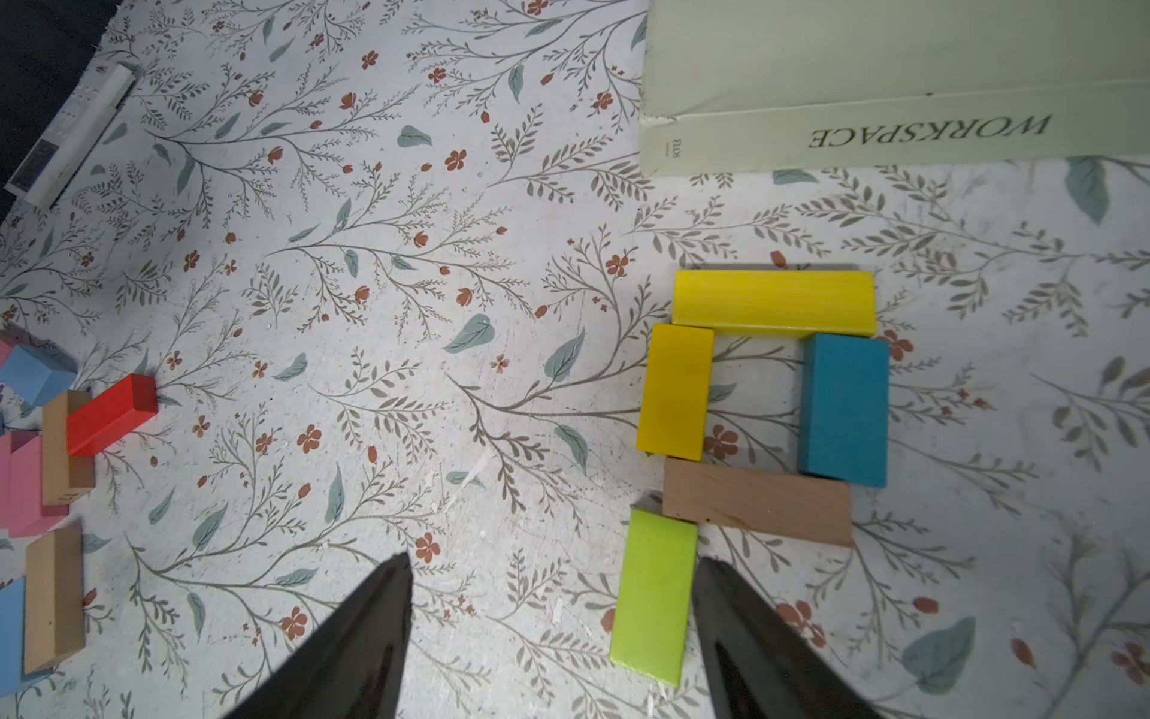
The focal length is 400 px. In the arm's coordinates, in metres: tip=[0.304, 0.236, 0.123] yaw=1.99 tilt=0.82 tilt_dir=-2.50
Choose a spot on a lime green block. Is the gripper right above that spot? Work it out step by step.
Lime green block: pixel (654, 598)
Spot straight below the gripper: (612, 541)
Gap right in the image ≈ 0.019 m
Gap up in the image ≈ -0.019 m
Image right, in the arm's axes = (cos(yaw), sin(yaw)) = (cos(1.99), sin(1.99)) = (-0.407, 0.913)
Image up, in the arm's axes = (-sin(yaw), cos(yaw)) = (-0.913, -0.407)
Move = gap right × image right + gap up × image up = 0.019 × (-0.407, 0.913) + (-0.019) × (-0.913, -0.407) = (0.010, 0.025) m
Goal = tip + move = (0.304, 0.236) + (0.010, 0.025) = (0.314, 0.261) m
Length of the move = √(0.010² + 0.025²) = 0.027 m
Lined up (within 0.02 m)? 0.027 ≥ 0.02, so no
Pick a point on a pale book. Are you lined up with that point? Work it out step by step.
Pale book: pixel (871, 57)
Spot straight below the gripper: (612, 541)
Gap right in the image ≈ 0.134 m
Gap up in the image ≈ 0.203 m
Image right, in the arm's axes = (cos(yaw), sin(yaw)) = (cos(1.99), sin(1.99)) = (-0.407, 0.913)
Image up, in the arm's axes = (-sin(yaw), cos(yaw)) = (-0.913, -0.407)
Move = gap right × image right + gap up × image up = 0.134 × (-0.407, 0.913) + 0.203 × (-0.913, -0.407) = (-0.240, 0.040) m
Goal = tip + move = (0.304, 0.236) + (-0.240, 0.040) = (0.064, 0.276) m
Length of the move = √((-0.240)² + 0.040²) = 0.243 m
Lined up (within 0.02 m)? 0.243 ≥ 0.02, so no
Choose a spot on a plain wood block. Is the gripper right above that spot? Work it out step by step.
Plain wood block: pixel (756, 508)
Spot straight below the gripper: (612, 541)
Gap right in the image ≈ 0.065 m
Gap up in the image ≈ 0.016 m
Image right, in the arm's axes = (cos(yaw), sin(yaw)) = (cos(1.99), sin(1.99)) = (-0.407, 0.913)
Image up, in the arm's axes = (-sin(yaw), cos(yaw)) = (-0.913, -0.407)
Move = gap right × image right + gap up × image up = 0.065 × (-0.407, 0.913) + 0.016 × (-0.913, -0.407) = (-0.041, 0.053) m
Goal = tip + move = (0.304, 0.236) + (-0.041, 0.053) = (0.263, 0.289) m
Length of the move = √((-0.041)² + 0.053²) = 0.067 m
Lined up (within 0.02 m)? 0.067 ≥ 0.02, so no
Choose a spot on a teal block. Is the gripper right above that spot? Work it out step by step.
Teal block: pixel (844, 408)
Spot straight below the gripper: (612, 541)
Gap right in the image ≈ 0.105 m
Gap up in the image ≈ 0.055 m
Image right, in the arm's axes = (cos(yaw), sin(yaw)) = (cos(1.99), sin(1.99)) = (-0.407, 0.913)
Image up, in the arm's axes = (-sin(yaw), cos(yaw)) = (-0.913, -0.407)
Move = gap right × image right + gap up × image up = 0.105 × (-0.407, 0.913) + 0.055 × (-0.913, -0.407) = (-0.093, 0.073) m
Goal = tip + move = (0.304, 0.236) + (-0.093, 0.073) = (0.211, 0.309) m
Length of the move = √((-0.093)² + 0.073²) = 0.118 m
Lined up (within 0.02 m)? 0.118 ≥ 0.02, so no
